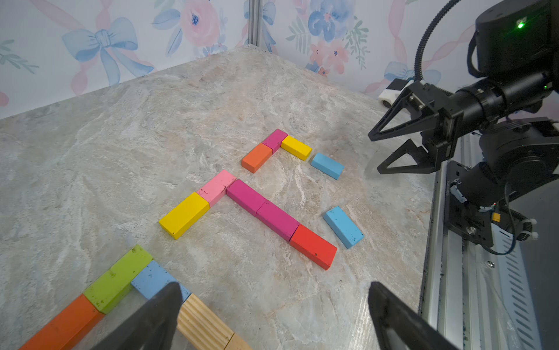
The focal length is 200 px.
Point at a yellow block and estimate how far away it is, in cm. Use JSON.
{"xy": [177, 221], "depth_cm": 26.1}
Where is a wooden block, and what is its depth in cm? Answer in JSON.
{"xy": [201, 326], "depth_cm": 19.8}
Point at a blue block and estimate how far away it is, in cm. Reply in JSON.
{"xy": [350, 235], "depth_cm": 28.6}
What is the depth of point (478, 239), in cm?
31.7
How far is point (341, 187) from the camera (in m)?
0.361
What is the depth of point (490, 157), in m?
0.317
